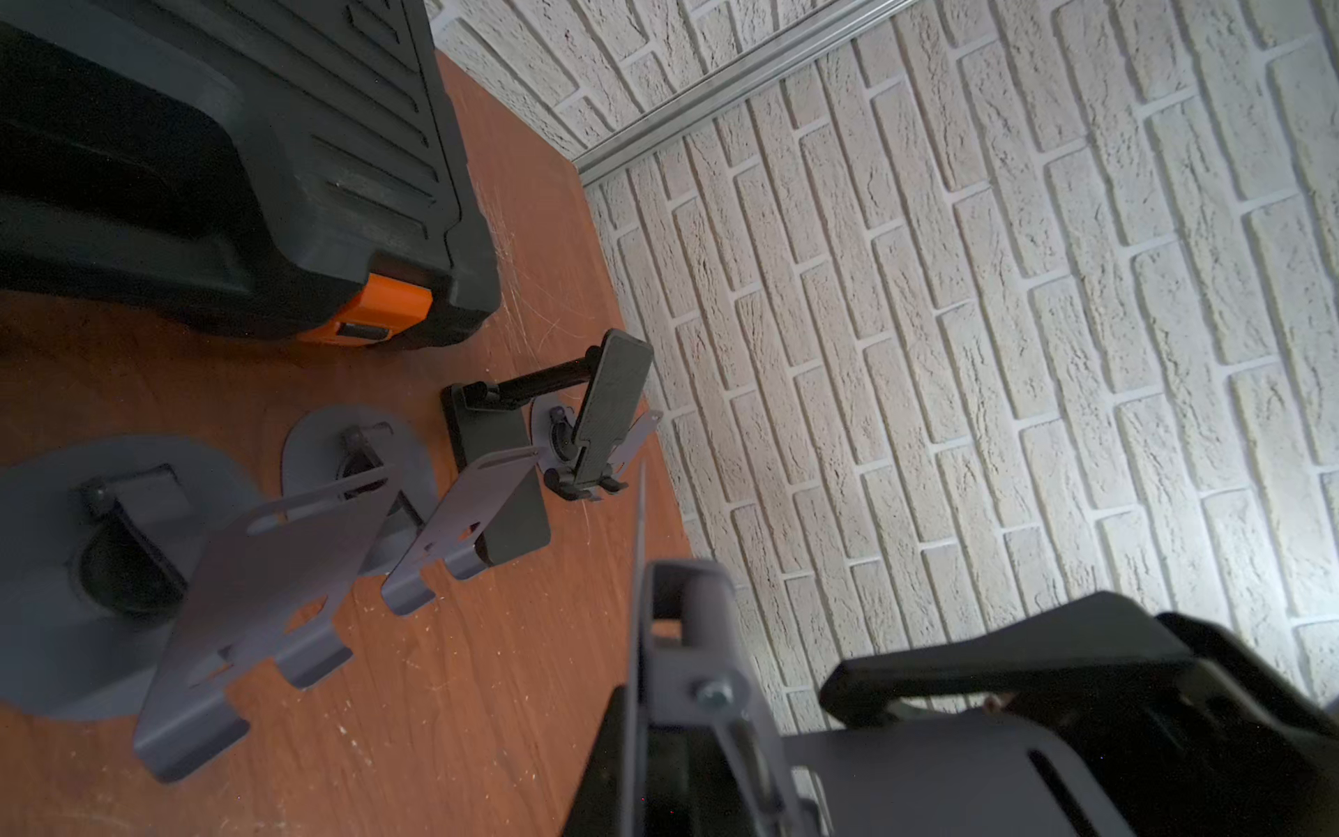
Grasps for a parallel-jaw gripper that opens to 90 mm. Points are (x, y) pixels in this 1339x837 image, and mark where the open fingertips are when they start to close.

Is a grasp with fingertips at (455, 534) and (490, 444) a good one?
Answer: No

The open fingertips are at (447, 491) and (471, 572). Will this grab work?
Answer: No

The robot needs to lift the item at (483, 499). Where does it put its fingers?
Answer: [[463, 443], [485, 534]]

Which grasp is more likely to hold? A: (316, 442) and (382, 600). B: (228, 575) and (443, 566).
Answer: A

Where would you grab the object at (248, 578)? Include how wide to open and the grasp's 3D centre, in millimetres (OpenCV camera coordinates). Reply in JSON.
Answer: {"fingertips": [[79, 575], [397, 515]], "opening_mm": 82, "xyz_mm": [-115, 30, 142]}

